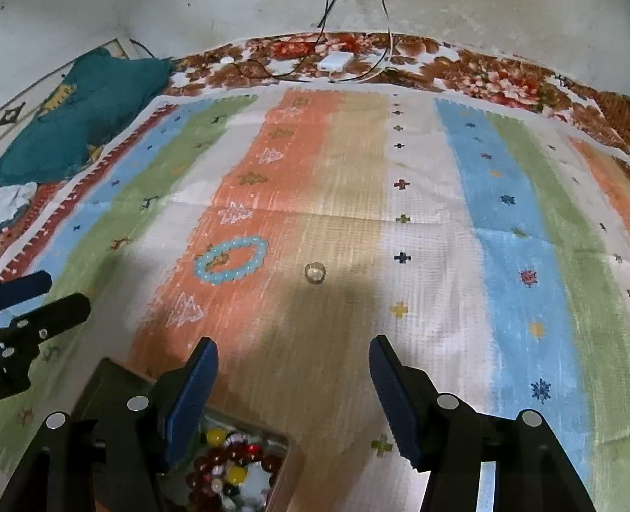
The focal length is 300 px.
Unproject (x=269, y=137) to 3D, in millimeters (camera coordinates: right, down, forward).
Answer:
(-72, -195, 469)

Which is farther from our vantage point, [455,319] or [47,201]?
[47,201]

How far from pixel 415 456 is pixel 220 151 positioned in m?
0.482

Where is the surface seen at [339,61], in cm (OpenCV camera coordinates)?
(7.4, -53.0, 70.5)

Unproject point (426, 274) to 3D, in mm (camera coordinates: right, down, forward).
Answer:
(103, 16, 269)

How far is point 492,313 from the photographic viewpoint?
0.235m

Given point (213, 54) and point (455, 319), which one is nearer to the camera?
point (455, 319)

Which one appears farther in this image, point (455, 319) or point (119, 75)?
point (119, 75)

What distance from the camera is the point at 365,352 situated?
0.226 m

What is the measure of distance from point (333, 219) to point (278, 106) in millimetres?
349

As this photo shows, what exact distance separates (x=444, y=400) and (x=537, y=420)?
0.031 m

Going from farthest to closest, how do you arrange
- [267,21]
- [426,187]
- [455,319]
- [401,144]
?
[267,21], [401,144], [426,187], [455,319]

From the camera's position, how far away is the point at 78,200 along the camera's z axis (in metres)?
0.424

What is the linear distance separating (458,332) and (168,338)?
25.1 centimetres

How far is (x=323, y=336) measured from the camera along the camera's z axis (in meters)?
0.238

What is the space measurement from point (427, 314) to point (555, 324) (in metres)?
0.142

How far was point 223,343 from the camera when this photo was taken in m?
0.238

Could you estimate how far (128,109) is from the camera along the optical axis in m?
0.621

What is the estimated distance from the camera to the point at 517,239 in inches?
11.32

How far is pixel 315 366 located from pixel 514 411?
0.167 meters

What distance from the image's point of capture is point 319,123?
19.28 inches

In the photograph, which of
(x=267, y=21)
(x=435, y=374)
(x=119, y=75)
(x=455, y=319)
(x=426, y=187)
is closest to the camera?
(x=435, y=374)

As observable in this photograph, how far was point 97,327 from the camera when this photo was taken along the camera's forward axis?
247mm
